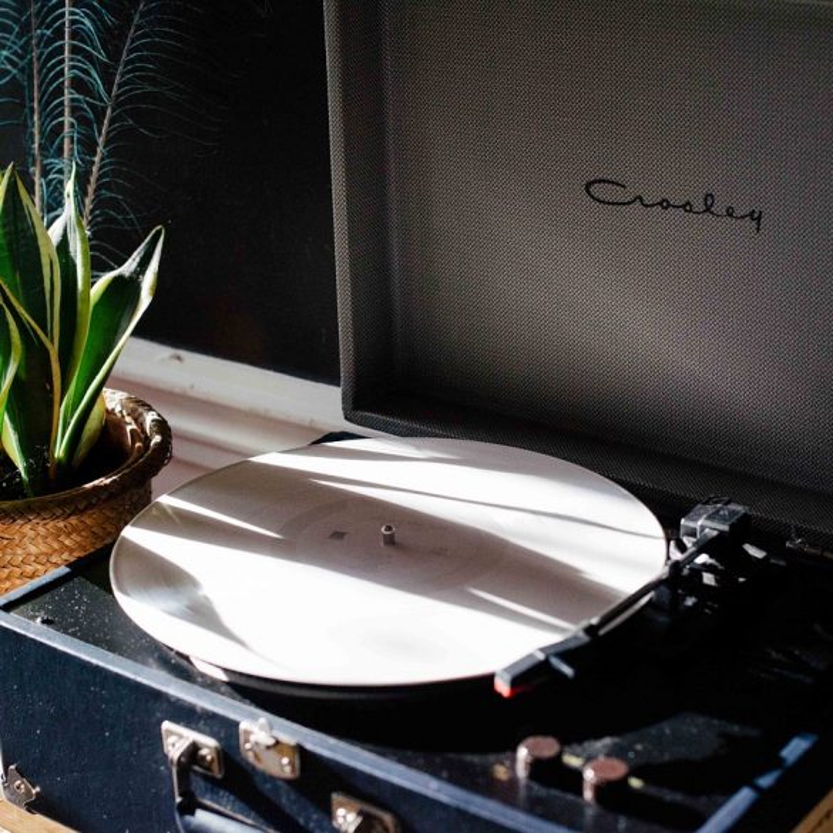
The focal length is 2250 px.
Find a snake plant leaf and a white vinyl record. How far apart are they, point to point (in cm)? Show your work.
Snake plant leaf: pixel (107, 335), depth: about 140.9 cm
White vinyl record: pixel (380, 558), depth: about 120.0 cm
Offset across the image: about 21.6 cm
Depth offset = 140.9 - 120.0 = 20.9 cm
Distance = sqrt(offset across the image^2 + depth offset^2) = sqrt(21.6^2 + 20.9^2) = 30.1 cm
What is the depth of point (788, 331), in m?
1.269
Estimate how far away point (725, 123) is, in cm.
124.6
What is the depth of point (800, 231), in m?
1.242
